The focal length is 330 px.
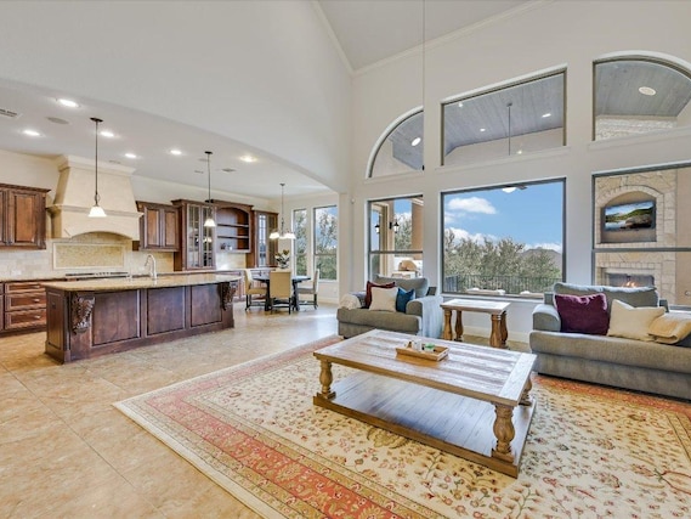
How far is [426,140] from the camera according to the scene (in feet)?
18.7

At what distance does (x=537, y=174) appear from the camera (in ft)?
15.7

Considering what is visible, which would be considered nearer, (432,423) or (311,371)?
(432,423)

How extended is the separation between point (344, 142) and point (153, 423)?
17.7 feet

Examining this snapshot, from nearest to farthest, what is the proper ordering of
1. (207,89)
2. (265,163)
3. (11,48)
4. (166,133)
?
(11,48) < (207,89) < (166,133) < (265,163)

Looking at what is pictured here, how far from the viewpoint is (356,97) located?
662 cm

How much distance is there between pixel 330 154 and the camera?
6.02 meters

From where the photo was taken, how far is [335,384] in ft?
10.4

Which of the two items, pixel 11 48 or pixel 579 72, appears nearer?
pixel 11 48

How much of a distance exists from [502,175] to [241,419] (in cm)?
473

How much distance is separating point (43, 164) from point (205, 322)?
4.29 metres

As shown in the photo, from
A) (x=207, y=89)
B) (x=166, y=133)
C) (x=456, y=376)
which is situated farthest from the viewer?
(x=166, y=133)

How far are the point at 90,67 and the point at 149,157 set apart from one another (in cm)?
319

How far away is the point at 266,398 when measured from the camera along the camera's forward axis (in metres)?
2.92

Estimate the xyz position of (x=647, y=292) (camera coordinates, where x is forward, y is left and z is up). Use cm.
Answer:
(353, -321, -35)

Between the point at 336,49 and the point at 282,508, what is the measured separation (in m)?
6.88

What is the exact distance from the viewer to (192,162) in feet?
20.9

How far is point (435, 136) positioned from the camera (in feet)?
18.5

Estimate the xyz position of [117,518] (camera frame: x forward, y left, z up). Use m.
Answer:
(1.61, 1.09, -1.24)

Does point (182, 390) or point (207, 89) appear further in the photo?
point (207, 89)

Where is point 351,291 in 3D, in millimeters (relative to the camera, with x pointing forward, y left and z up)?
(6695, -122, -631)

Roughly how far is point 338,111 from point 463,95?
2219mm

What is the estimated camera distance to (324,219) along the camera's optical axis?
946 cm
